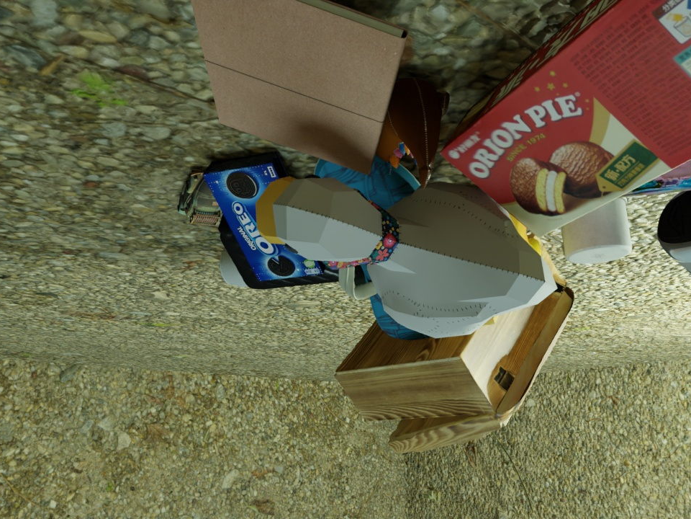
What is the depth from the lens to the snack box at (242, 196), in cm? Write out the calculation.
Edge pixels: (236, 157), (292, 279)
Real size across the view ~ 14.4 cm
Size in the image = sqrt((292 - 236)**2 + (279 - 157)**2) = 134 px
Focal length ~ 660 px
Distance from the camera = focal length * real size / size in the image = 660 * 14.4 / 134 = 70.9 cm
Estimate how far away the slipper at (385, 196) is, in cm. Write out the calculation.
Edge pixels: (333, 163), (409, 340)
Real size across the view ~ 21.3 cm
Size in the image = sqrt((409 - 333)**2 + (340 - 163)**2) = 193 px
Distance from the camera = focal length * real size / size in the image = 660 * 21.3 / 193 = 72.8 cm
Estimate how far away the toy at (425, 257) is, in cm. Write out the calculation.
Edge pixels: (265, 238), (534, 248)
Real size across the view ~ 23.8 cm
Size in the image = sqrt((534 - 265)**2 + (248 - 238)**2) = 269 px
Distance from the camera = focal length * real size / size in the image = 660 * 23.8 / 269 = 58.4 cm
